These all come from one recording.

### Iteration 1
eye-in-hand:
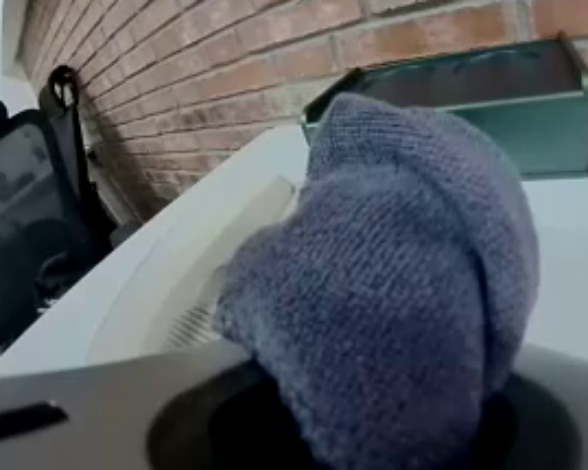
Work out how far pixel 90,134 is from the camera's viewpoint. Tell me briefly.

Maybe 1448 millimetres.

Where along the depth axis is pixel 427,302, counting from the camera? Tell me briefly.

63 millimetres, roughly.


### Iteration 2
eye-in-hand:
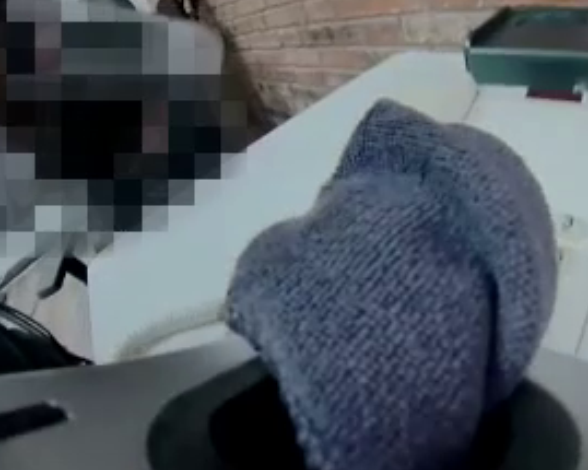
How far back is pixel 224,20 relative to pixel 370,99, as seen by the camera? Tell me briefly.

My estimate is 674 millimetres.

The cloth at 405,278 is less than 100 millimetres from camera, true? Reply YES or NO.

YES

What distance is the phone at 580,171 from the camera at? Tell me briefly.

Close to 130 millimetres.

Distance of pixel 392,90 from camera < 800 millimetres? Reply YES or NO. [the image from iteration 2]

YES


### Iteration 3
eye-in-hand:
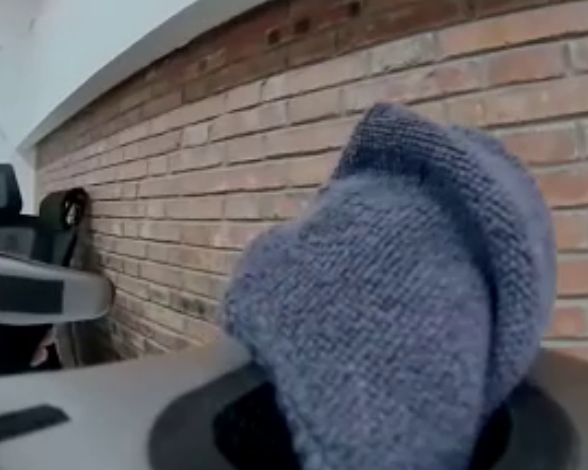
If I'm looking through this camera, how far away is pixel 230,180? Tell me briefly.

718 millimetres.

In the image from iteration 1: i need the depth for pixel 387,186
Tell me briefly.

67 millimetres, roughly.

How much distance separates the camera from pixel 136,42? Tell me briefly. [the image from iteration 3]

Estimated at 730 millimetres.

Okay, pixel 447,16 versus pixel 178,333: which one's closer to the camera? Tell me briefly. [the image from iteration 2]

Looks like pixel 178,333.

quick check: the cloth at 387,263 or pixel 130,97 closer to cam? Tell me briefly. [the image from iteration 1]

The closer one is the cloth at 387,263.

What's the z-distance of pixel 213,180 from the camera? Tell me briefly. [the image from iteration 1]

About 486 millimetres.

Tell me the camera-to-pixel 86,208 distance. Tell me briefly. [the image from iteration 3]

Pixel 86,208 sits about 1330 millimetres away.

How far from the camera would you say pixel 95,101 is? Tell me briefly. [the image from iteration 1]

Somewhere near 1141 millimetres.

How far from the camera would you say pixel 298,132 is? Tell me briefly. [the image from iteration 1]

It's 511 millimetres away.

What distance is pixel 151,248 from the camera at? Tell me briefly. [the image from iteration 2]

Estimated at 373 millimetres.

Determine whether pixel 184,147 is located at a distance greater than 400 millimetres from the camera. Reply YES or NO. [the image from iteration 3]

YES

